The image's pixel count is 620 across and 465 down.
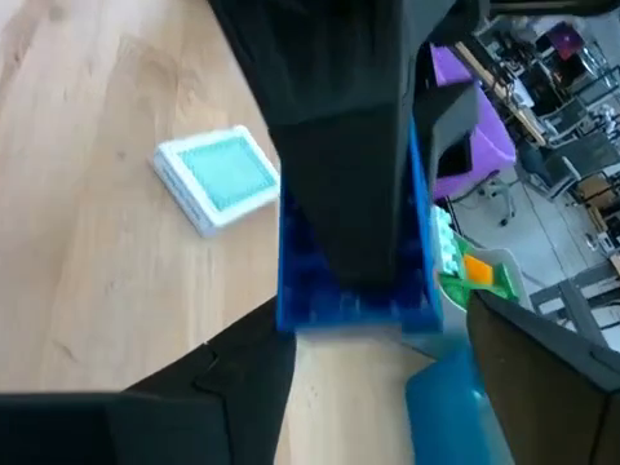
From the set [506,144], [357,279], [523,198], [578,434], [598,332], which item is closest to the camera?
[578,434]

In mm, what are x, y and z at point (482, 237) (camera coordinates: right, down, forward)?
(1329, 35, 3128)

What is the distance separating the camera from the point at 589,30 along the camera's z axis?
4.121 metres

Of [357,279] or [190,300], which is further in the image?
[190,300]

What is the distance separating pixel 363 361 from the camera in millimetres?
342

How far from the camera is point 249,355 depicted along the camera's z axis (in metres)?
0.070

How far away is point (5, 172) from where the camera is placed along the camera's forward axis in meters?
0.225

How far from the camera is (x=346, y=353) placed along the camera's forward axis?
33.2 centimetres

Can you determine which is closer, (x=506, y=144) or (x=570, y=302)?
(x=506, y=144)

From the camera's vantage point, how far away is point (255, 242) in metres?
0.322

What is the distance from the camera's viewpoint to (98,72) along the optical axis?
297 millimetres

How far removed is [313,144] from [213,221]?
0.208 meters

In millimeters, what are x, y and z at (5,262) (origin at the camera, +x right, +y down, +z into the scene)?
(-141, 14, 205)

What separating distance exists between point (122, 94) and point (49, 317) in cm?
16.6

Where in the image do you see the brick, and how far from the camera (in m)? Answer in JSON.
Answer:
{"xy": [324, 305], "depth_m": 0.087}

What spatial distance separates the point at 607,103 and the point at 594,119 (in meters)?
0.185

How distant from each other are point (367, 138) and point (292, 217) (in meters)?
0.023

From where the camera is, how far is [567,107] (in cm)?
387.1
